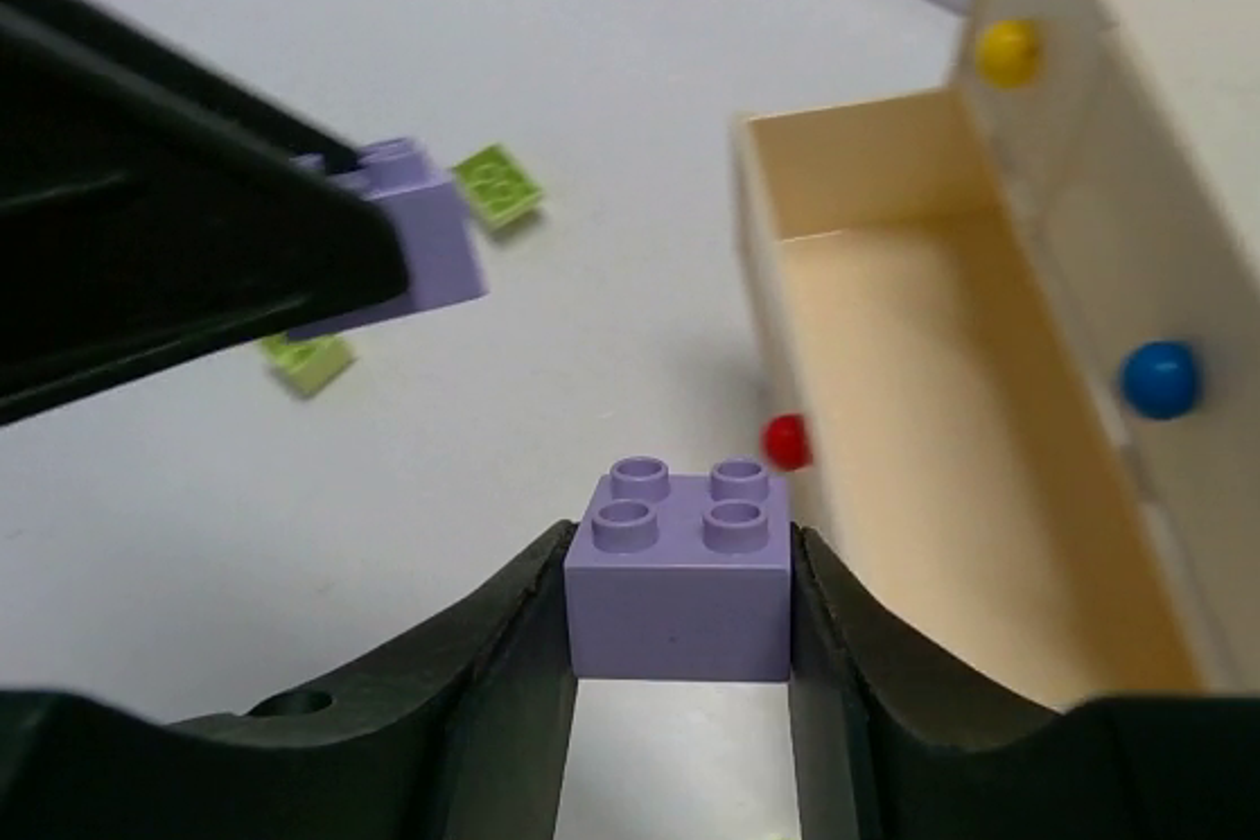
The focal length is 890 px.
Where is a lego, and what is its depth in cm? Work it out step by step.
Pixel: (680, 558)
Opposite edges: (565, 569), (789, 569)
Span in pixels = 789 - 565 = 224 px
Actual span ≈ 3.1 cm
Depth = focal length · actual span / span in pixels = 890 · 3.1 / 224 = 12.3 cm
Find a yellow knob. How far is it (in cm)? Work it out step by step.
Pixel: (1005, 57)
Opposite edges: (1008, 21), (1008, 86)
Span in pixels = 86 - 21 = 65 px
Actual span ≈ 1.8 cm
Depth = focal length · actual span / span in pixels = 890 · 1.8 / 65 = 24.6 cm
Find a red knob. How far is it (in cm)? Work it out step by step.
Pixel: (784, 436)
Opposite edges: (778, 416), (792, 471)
Span in pixels = √((792 - 778)² + (471 - 416)²) = 57 px
Actual span ≈ 1.9 cm
Depth = focal length · actual span / span in pixels = 890 · 1.9 / 57 = 29.7 cm
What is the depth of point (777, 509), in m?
0.136
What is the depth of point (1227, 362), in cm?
18.9
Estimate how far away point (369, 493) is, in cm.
42.1
